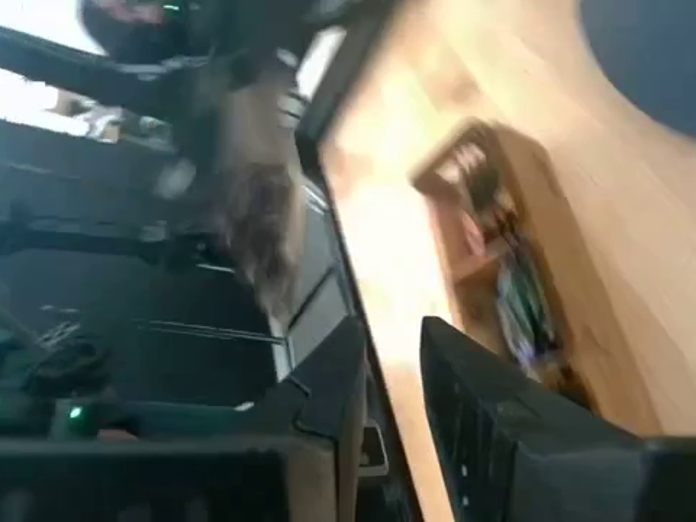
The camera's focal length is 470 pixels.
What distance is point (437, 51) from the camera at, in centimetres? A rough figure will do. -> About 46 centimetres.
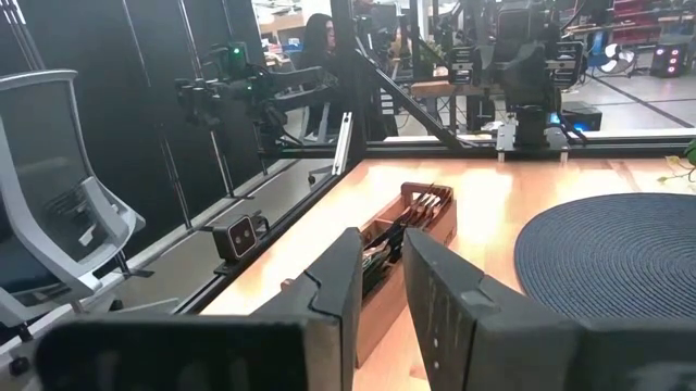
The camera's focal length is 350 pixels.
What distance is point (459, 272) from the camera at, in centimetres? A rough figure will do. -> About 8 centimetres.
